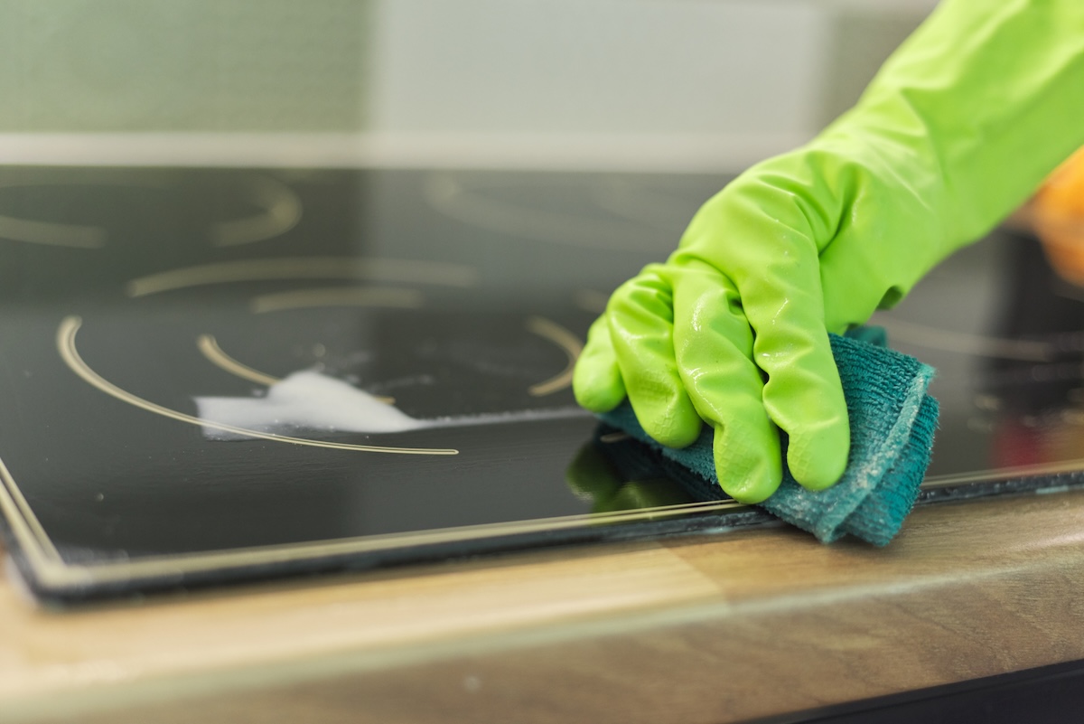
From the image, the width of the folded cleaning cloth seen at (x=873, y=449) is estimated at 3 inches.
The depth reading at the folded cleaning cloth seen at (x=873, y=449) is 21 inches.
